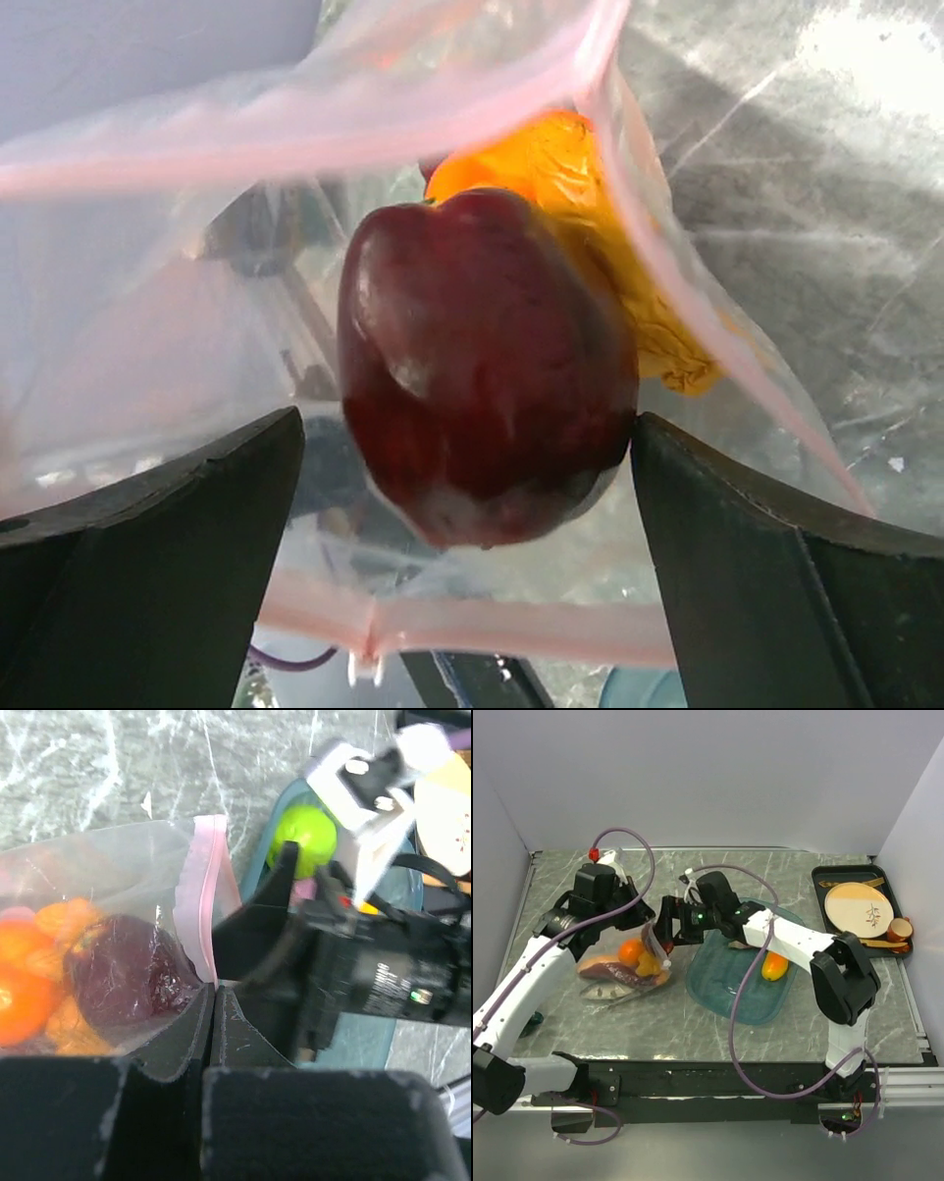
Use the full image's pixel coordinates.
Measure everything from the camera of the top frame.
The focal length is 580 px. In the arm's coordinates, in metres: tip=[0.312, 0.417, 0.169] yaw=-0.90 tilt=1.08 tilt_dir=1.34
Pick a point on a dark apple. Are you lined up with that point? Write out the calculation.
Dark apple: at (480, 371)
Spot straight below the gripper: (463, 422)
Offset right in the image ~ 0.027 m
Offset up in the image ~ 0.018 m
Image right, in the arm's axes = (cos(yaw), sin(yaw)) = (cos(-0.90), sin(-0.90)) = (0.622, -0.783)
Image up, in the arm's axes = (-sin(yaw), cos(yaw)) = (0.783, 0.622)
Move = offset right * image right + offset up * image up = 0.027 * (0.622, -0.783) + 0.018 * (0.783, 0.622) = (0.031, -0.010) m
New position = tip + move = (0.312, 0.417) + (0.031, -0.010) = (0.343, 0.407) m
Length of the move = sqrt(0.031**2 + (-0.010)**2) = 0.033 m
Lined up (within 0.02 m)? 0.033 >= 0.02, so no
